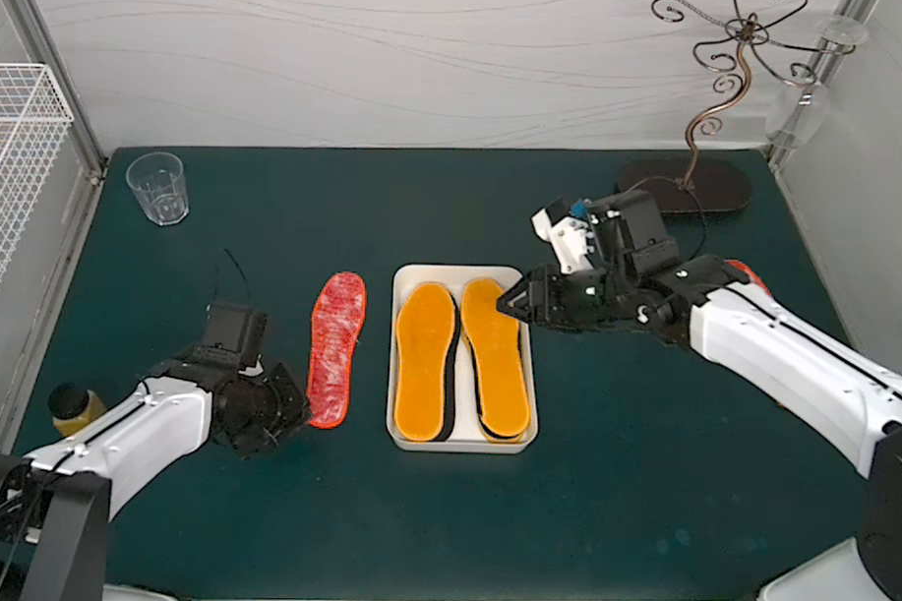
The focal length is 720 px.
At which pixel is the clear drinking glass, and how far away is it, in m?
(157, 180), 1.149 m
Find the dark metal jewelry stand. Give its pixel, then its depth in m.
(684, 187), 1.181 m
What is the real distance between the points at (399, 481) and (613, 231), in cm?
42.8
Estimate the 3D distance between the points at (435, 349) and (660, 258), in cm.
37.9
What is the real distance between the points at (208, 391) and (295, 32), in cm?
63.0
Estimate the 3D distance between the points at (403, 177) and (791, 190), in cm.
68.8
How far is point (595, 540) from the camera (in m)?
0.838
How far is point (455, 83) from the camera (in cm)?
117.5
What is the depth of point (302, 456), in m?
0.916
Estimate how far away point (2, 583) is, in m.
0.421
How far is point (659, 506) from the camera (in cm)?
88.8
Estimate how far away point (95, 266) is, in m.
1.098
